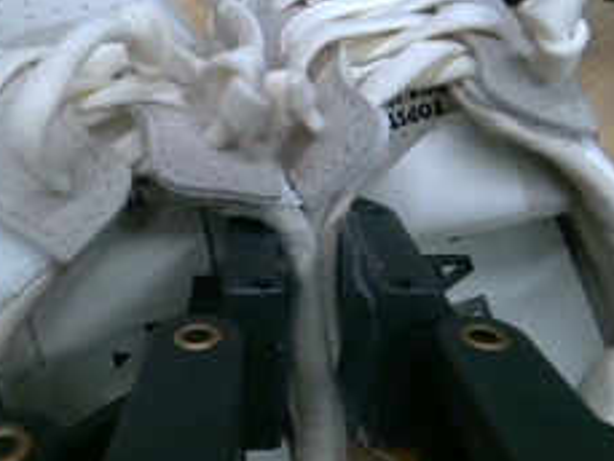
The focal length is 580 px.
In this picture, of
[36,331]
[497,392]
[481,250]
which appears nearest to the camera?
[497,392]

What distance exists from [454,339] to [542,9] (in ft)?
0.203

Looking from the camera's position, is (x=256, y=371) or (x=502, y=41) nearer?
(x=256, y=371)

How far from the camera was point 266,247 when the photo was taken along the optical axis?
0.285 feet

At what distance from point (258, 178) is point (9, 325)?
0.140 feet

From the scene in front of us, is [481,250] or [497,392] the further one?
[481,250]

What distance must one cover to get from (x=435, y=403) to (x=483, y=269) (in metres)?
0.055

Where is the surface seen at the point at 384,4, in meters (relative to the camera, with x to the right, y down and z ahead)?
(0.014, -0.041, 0.105)

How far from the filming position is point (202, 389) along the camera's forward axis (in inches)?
2.42

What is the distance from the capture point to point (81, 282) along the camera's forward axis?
0.093 metres

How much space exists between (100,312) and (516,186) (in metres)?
0.077

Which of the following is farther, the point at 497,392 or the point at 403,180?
the point at 403,180

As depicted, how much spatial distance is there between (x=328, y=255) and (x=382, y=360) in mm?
23

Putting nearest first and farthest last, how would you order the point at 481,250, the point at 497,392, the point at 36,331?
the point at 497,392, the point at 36,331, the point at 481,250

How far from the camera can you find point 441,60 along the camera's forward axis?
10.2cm

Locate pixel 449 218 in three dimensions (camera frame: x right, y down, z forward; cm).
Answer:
(2.6, -0.2, 10.9)

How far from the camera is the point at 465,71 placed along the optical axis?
103 mm

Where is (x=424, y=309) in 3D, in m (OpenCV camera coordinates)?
(0.015, 0.010, 0.077)

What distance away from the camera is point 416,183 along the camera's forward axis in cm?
10.9

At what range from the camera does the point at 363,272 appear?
8.4 cm

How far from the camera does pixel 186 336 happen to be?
2.77 inches

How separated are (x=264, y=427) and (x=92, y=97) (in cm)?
5.7

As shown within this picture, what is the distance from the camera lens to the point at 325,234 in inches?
3.79
